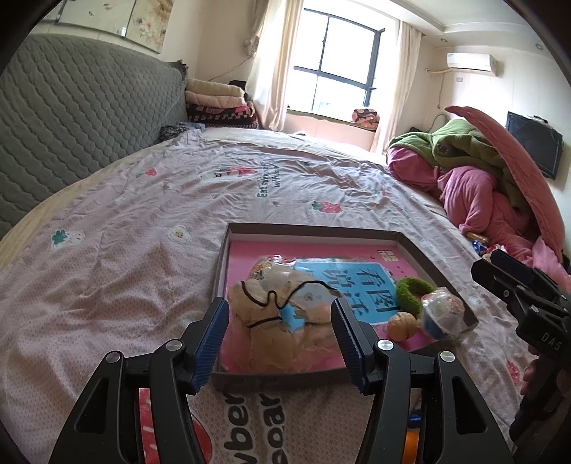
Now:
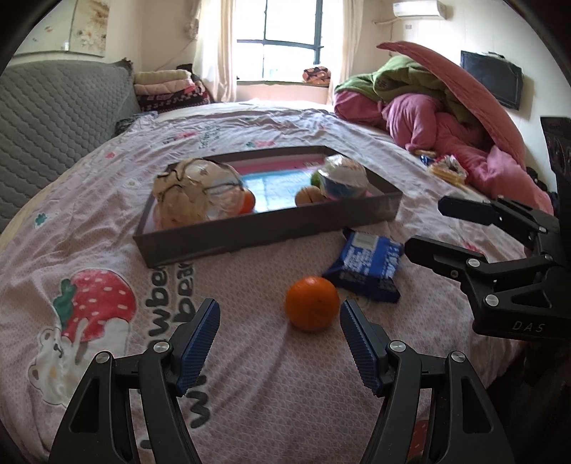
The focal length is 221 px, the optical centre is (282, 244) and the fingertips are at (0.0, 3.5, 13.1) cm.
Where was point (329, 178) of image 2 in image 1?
[437, 324]
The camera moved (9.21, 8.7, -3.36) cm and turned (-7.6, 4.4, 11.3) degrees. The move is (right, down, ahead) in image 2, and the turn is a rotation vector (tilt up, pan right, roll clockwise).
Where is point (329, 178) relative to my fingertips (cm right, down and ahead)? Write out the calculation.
Match in image 1: (437, 324)
Lens distortion: too large to triangulate
Estimated depth: about 20.2 cm
Right of the camera: about 4.6 cm
Down from the camera: about -6.4 cm
From the fingertips = (right, down, depth) - fingertips = (4.6, -6.4, 20.2) - (0.0, 3.5, 13.1) = (4.6, -9.9, 7.1) cm
Between the fingers? no
